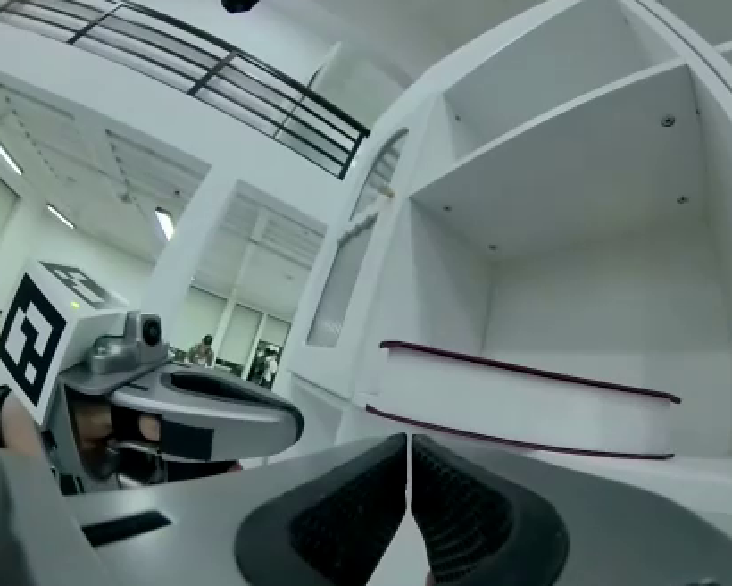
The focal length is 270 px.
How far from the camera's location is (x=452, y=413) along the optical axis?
0.145 metres

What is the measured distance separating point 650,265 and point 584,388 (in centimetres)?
30.1

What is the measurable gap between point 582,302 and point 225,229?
338.0 centimetres

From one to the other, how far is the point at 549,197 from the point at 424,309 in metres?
0.246

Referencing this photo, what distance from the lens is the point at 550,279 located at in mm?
389

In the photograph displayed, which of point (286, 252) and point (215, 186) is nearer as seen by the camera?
point (215, 186)

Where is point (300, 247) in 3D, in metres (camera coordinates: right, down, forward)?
(-0.720, -0.499, 2.974)

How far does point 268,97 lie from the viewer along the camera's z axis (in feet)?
7.296

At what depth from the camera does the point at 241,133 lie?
1.856 m

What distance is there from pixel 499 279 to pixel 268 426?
48.1cm

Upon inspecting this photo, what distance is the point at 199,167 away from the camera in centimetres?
181.0

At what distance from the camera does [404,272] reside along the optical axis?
395 mm

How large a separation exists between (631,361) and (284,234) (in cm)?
287.6

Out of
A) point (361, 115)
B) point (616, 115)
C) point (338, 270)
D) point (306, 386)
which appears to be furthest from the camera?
point (361, 115)

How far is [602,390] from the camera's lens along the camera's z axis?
0.409 feet

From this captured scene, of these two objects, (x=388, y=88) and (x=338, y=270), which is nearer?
(x=338, y=270)

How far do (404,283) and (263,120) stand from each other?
8.427 feet

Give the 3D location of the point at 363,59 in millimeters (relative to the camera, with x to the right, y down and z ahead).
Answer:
(-130, -2698, 2627)

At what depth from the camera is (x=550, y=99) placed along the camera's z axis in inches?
16.20

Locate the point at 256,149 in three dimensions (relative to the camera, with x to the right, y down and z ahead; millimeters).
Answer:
(-853, -1080, 1907)

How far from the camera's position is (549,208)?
0.326 metres

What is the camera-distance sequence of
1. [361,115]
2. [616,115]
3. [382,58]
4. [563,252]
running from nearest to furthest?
[616,115] < [563,252] < [382,58] < [361,115]

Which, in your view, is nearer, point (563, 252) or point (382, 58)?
point (563, 252)
